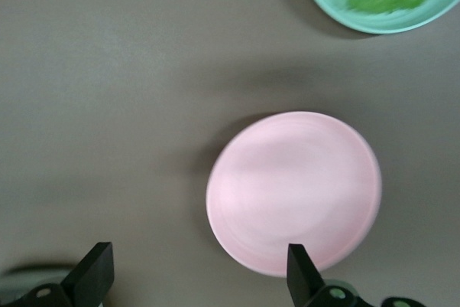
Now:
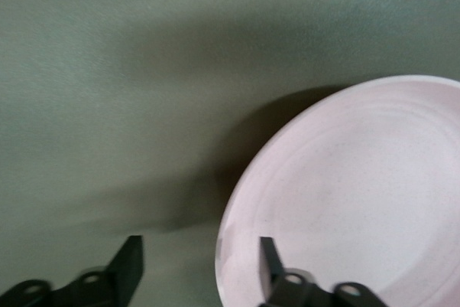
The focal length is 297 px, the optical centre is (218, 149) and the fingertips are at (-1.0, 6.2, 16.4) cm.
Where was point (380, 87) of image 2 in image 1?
[298, 116]
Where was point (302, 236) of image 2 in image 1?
[257, 191]
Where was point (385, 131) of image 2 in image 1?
[305, 139]
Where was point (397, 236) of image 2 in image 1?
[311, 201]
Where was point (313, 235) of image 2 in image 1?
[263, 192]
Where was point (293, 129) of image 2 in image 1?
[253, 130]
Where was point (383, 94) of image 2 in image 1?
[302, 119]
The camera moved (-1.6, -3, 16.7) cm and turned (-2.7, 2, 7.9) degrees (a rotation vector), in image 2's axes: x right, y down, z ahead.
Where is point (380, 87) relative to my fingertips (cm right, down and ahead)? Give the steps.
Match in image 1: (298, 116)
Lens distortion: small
Corrected for the turn = (298, 116) rotated by (2.7, -2, -7.9) degrees = (281, 92)
Disparity in x = 281 − 380 = -99 px
Pixels from centre = 281 − 218 = 63 px
Depth = (focal length × move right − pixels from centre × move ahead) ÷ disparity = (297 × (-1.6) − 63 × 16.7) ÷ (-99) = (-475.2 − 1052.1) ÷ (-99) = -1527.3 ÷ (-99) = 15.4 cm
Right of the camera = (x − centre x) × depth ÷ focal length = (380 − 218) × 15.4 ÷ 297 = 8.4 cm
Down from the camera = (y − centre y) × depth ÷ focal length = (87 − 149) × 15.4 ÷ 297 = -3.2 cm
From the fingertips = (right, down, depth) − fingertips = (8.4, -3.2, 15.4) − (-1.0, 6.2, 16.4) = (9.4, -9.4, -1.0) cm
Is that point where the fingertips would close? no
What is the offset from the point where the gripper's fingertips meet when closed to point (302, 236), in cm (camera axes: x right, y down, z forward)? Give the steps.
Match in image 1: (257, 191)
Lens distortion: small
Corrected for the turn = (257, 191) rotated by (2.7, -2, -7.9) degrees = (251, 172)
Disparity in y = 172 − 236 = -64 px
Pixels from centre = 172 − 149 = 23 px
Depth = (focal length × move down − pixels from centre × move ahead) ÷ disparity = (297 × (-3) − 23 × 16.7) ÷ (-64) = (-891 − 384.1) ÷ (-64) = -1275.1 ÷ (-64) = 19.9 cm
Right of the camera = (x − centre x) × depth ÷ focal length = (302 − 218) × 19.9 ÷ 297 = 5.6 cm
Down from the camera = (y − centre y) × depth ÷ focal length = (236 − 149) × 19.9 ÷ 297 = 5.8 cm
From the fingertips = (right, down, depth) − fingertips = (5.6, 5.8, 19.9) − (-1.0, 6.2, 16.4) = (6.6, -0.4, 3.5) cm
Is that point where the fingertips would close? no
